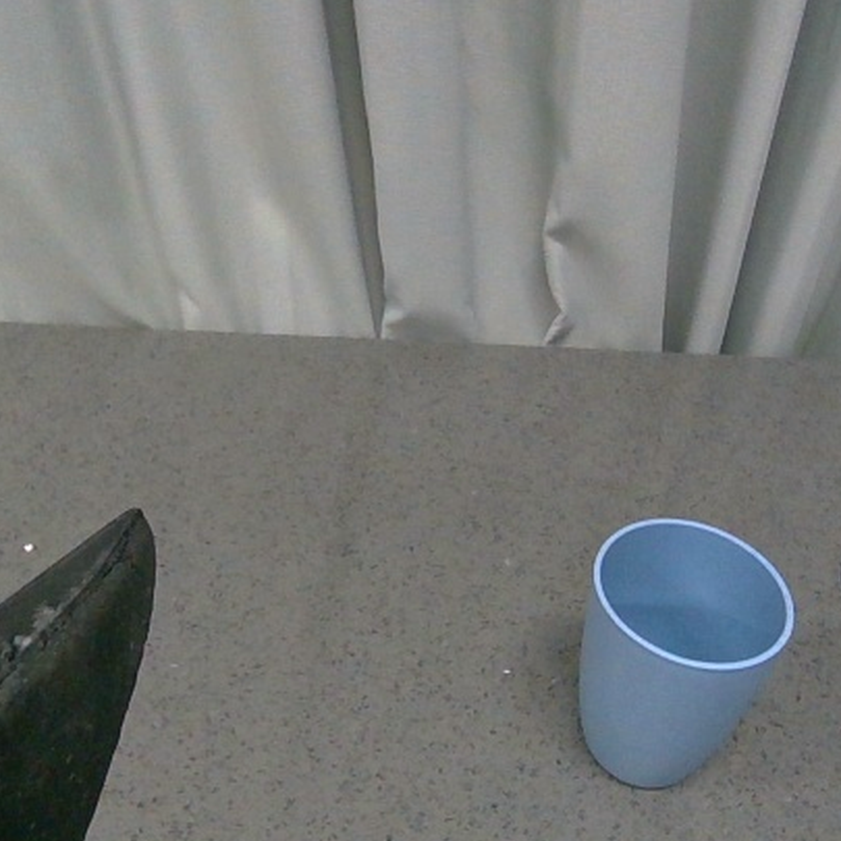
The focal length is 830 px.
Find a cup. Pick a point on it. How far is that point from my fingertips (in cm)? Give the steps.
Where the fingertips would meet: pixel (502, 540), depth ≈ 10.2 cm
Cup: pixel (690, 615), depth ≈ 37.8 cm
Ahead = object depth - fingertip depth = 37.8 - 10.2 = 27.6 cm
Right of the fingertips ≈ 11.4 cm
Down from the fingertips ≈ 8.5 cm
Straight-line distance = √(ahead² + right² + down²) = √(27.6² + 11.4² + 8.5²) = 31.0 cm
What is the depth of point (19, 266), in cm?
64.0
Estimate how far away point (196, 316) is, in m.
0.672
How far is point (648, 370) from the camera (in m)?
0.678
